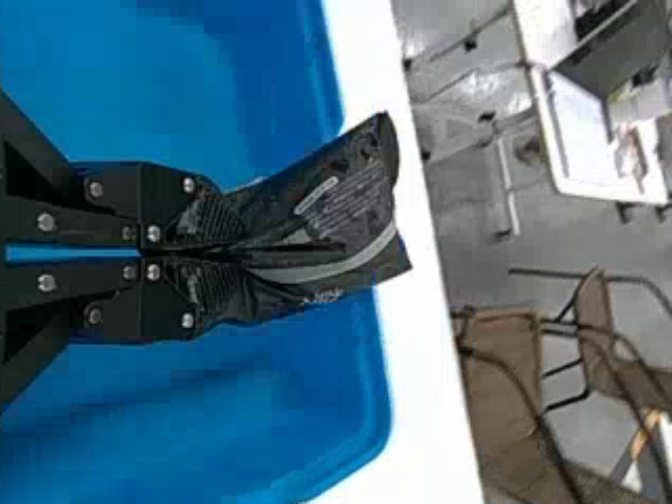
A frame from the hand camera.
### Give me the range from the camera to the spot at x=454, y=185. Tell me briefly.
It's 193.6 cm away.

### 10 cm: is the spot at x=171, y=435 farther than that from the camera?
Yes

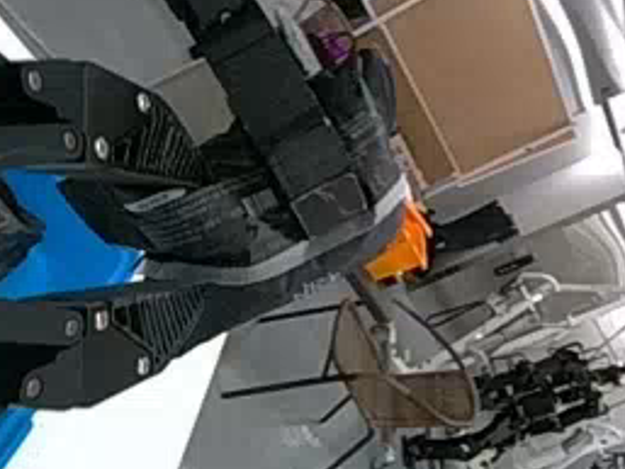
### Give me the range from the camera to the spot at x=280, y=370. Tell me briefly.
It's 235.3 cm away.

### 100 cm: is the spot at x=300, y=382 farther than that from the camera?
Yes

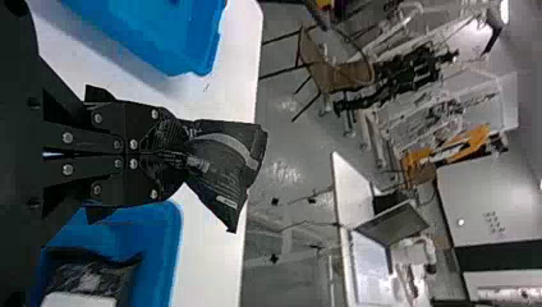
### Give me the range from the camera to the spot at x=522, y=181. Tell me briefly.
It's 604.3 cm away.

### 140 cm: is the spot at x=325, y=207 farther than that from the camera?
Yes

